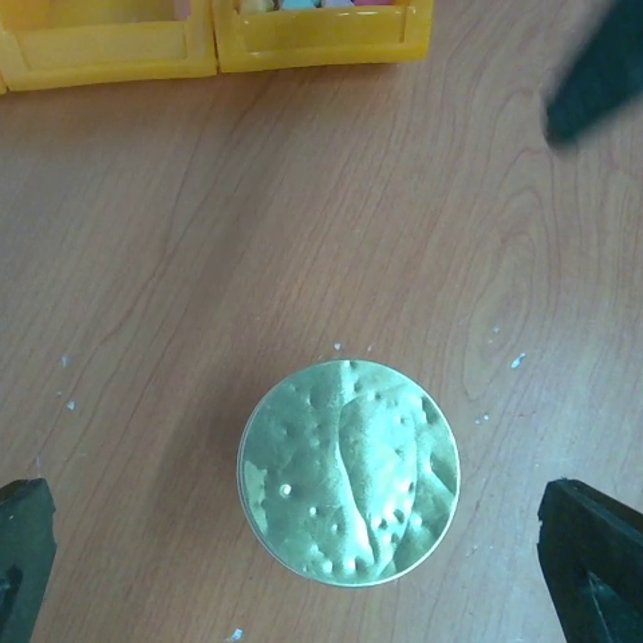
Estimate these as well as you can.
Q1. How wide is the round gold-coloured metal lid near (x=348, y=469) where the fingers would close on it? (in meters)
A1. 0.082 m

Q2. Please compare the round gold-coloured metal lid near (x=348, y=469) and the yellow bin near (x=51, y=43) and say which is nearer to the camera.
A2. the round gold-coloured metal lid

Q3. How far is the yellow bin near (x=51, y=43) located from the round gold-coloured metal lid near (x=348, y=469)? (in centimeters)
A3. 27.6 cm

